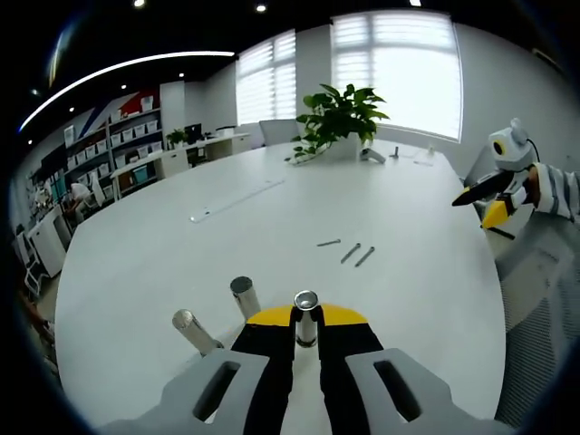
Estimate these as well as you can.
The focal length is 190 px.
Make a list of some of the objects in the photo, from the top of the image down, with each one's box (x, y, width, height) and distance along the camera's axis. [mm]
- white window blind: [236, 31, 60, 94]; 2795 mm
- green potted plant: [294, 84, 95, 79]; 735 mm
- gray office chair: [259, 119, 40, 27]; 1316 mm
- white storage bin: [146, 120, 13, 13]; 3149 mm
- green potted plant: [166, 129, 22, 20]; 2403 mm

